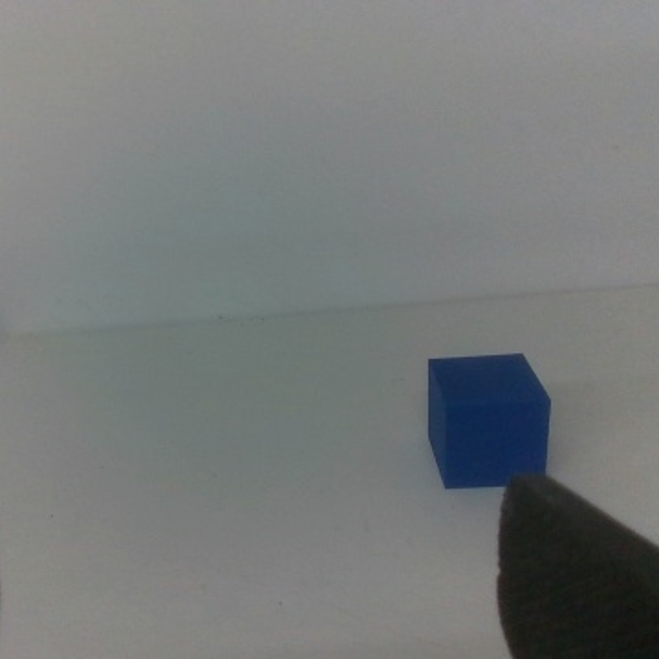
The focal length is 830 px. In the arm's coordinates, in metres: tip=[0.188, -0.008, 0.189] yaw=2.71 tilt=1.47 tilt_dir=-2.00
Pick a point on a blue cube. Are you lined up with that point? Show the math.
Blue cube: pixel (486, 392)
Going straight down, the gripper lands: below the picture
Error right in the picture ≈ 0.120 m
Error up in the picture ≈ 0.254 m
Picture right, in the arm's axes = (cos(yaw), sin(yaw)) = (cos(2.71), sin(2.71)) = (-0.908, 0.418)
Picture up, in the arm's axes = (-sin(yaw), cos(yaw)) = (-0.418, -0.908)
Move = error right × picture right + error up × picture up = 0.120 × (-0.908, 0.418) + 0.254 × (-0.418, -0.908) = (-0.215, -0.180) m
New position = tip + move = (0.188, -0.008) + (-0.215, -0.180) = (-0.027, -0.188) m
Length of the move = √((-0.215)² + (-0.180)²) = 0.280 m
Lined up (within 0.02 m)? 0.280 ≥ 0.02, so no
